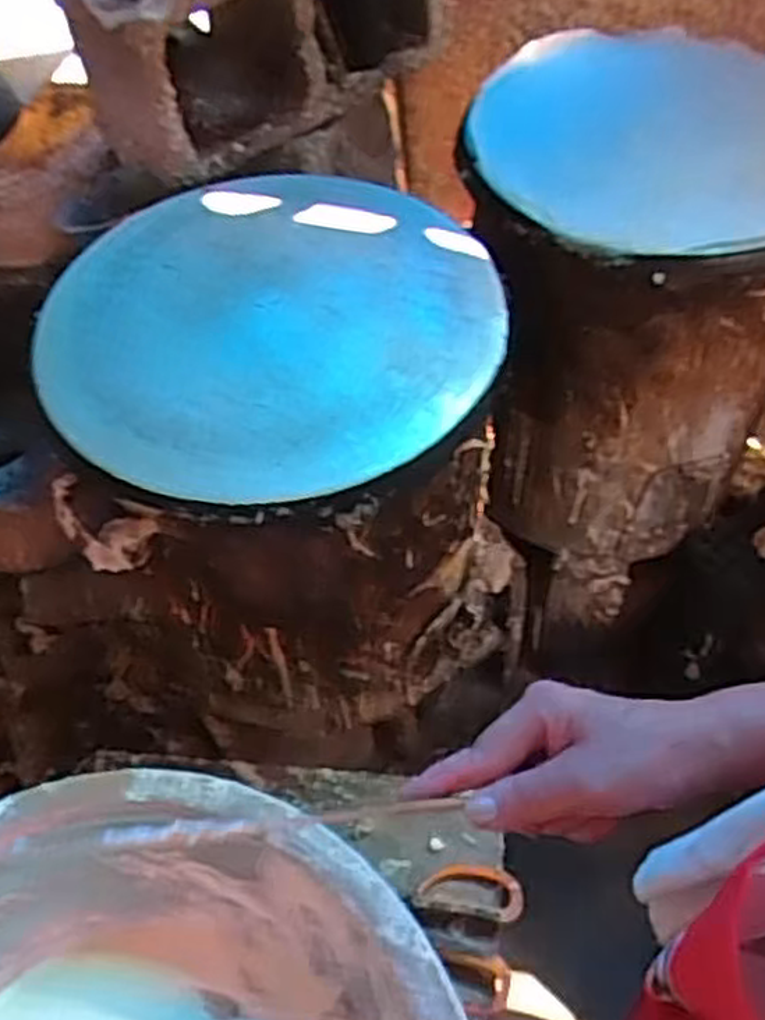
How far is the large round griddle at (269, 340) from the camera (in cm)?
77.5
